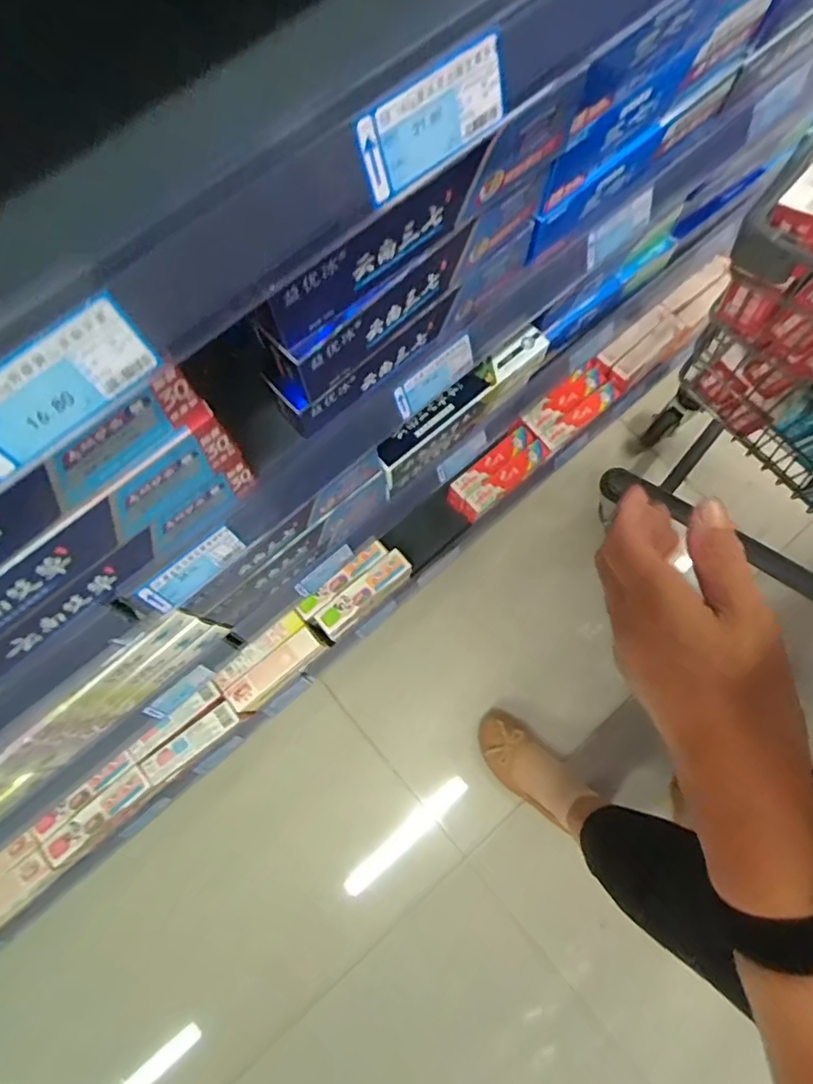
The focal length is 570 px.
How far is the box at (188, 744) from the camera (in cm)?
79.7
